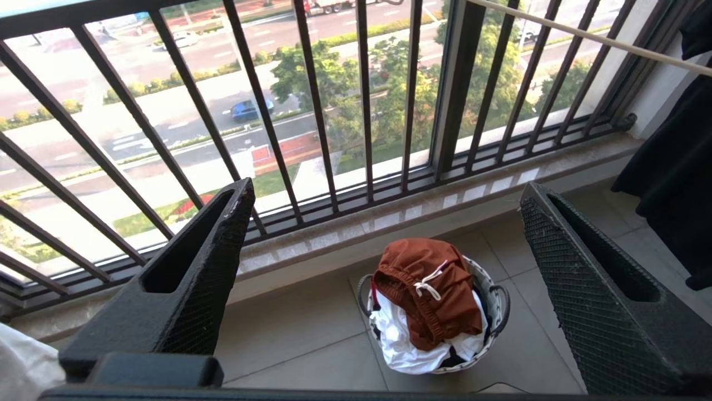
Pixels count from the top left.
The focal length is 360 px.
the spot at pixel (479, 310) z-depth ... 81.6 centimetres
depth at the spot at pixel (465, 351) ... 81.5 centimetres
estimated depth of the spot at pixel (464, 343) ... 81.7 centimetres
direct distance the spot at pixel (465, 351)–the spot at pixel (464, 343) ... 1.7 centimetres
